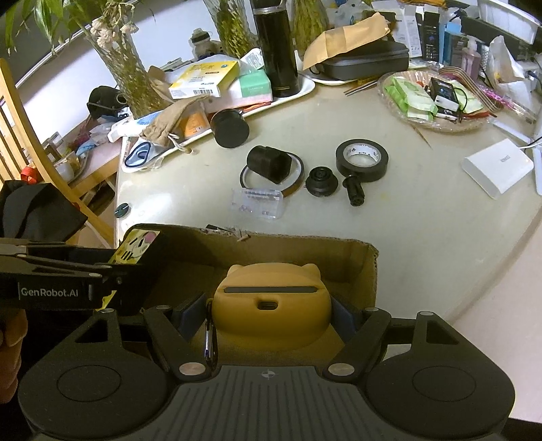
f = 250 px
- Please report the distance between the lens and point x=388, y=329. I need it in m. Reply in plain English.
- The depth is 0.080 m.
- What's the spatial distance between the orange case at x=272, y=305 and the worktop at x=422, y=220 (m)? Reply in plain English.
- Around 0.241 m, point to point.
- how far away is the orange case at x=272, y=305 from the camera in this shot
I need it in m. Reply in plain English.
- I'd say 0.114 m.
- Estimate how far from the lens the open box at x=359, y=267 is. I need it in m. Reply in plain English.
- I'd say 0.197 m.
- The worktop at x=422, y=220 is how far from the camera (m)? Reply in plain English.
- Looks like 0.263 m.
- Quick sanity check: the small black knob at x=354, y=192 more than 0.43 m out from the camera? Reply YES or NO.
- NO
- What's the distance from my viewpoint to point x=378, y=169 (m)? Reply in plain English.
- Approximately 0.296 m.
